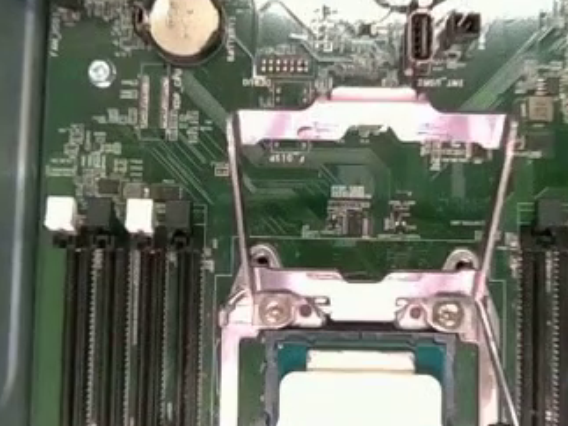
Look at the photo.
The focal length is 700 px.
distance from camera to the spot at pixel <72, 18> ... 200 millimeters
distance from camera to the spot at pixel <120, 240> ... 193 millimeters
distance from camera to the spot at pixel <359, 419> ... 186 millimeters
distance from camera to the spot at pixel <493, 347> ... 189 millimeters
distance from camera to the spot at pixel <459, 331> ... 187 millimeters
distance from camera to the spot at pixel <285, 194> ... 195 millimeters
